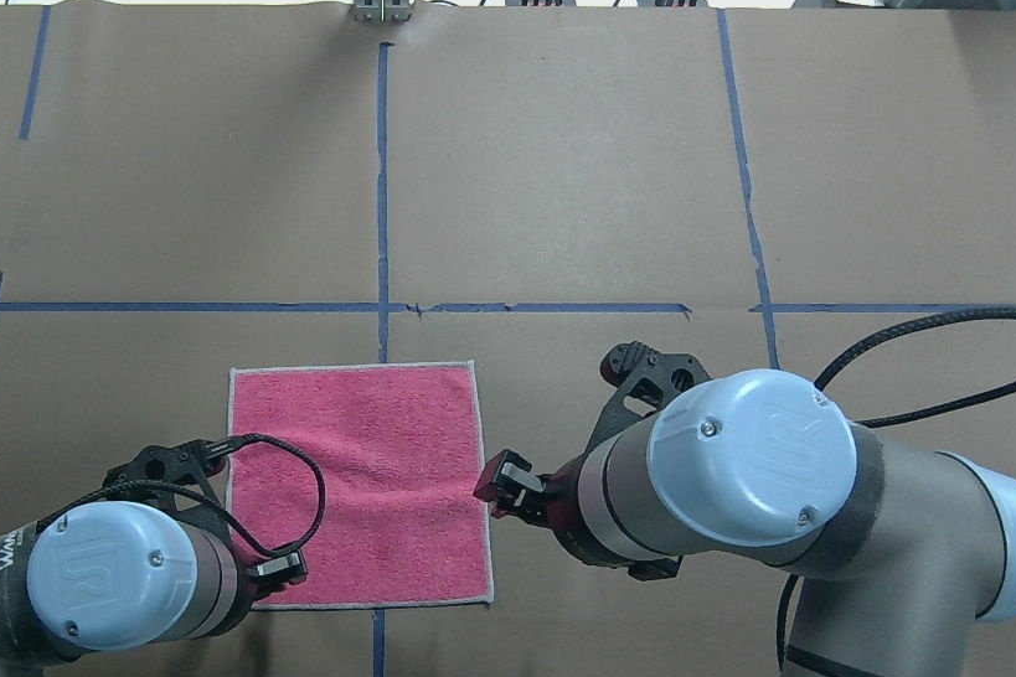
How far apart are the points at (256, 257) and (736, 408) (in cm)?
65.1
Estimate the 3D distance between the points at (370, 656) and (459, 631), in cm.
8.4
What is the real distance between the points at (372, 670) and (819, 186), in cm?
70.7
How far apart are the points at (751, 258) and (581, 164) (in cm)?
21.0
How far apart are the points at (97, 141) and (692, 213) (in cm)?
66.3
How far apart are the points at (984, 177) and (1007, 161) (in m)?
0.039
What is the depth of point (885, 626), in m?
0.393
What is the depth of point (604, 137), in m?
0.978
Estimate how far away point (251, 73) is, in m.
1.005
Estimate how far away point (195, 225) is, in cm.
93.4
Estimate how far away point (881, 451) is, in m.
0.401
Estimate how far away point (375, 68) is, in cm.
101.0
